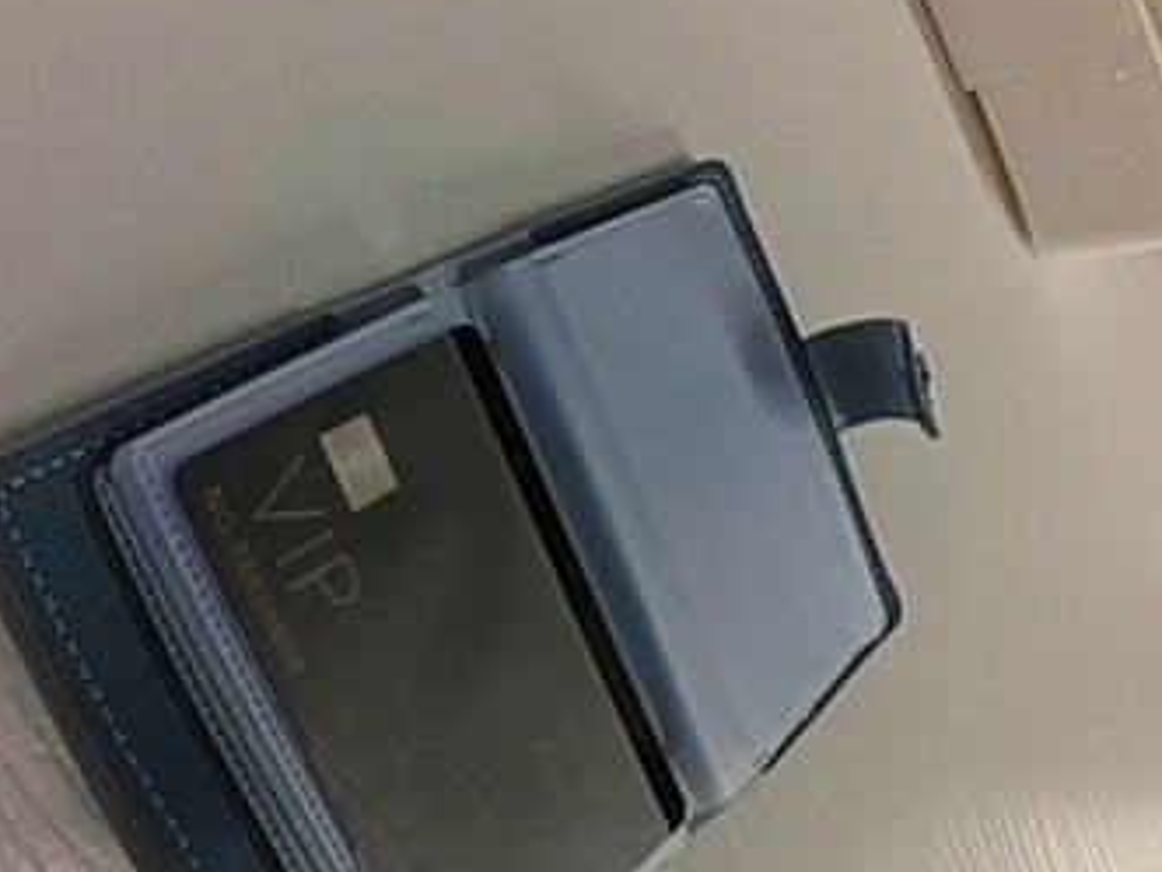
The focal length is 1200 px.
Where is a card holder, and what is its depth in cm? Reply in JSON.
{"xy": [617, 341], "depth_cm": 19.6}
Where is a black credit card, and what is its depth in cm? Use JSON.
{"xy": [397, 576], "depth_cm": 15.4}
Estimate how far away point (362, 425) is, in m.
0.154
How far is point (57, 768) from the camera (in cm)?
13.0
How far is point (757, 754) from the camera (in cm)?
20.2
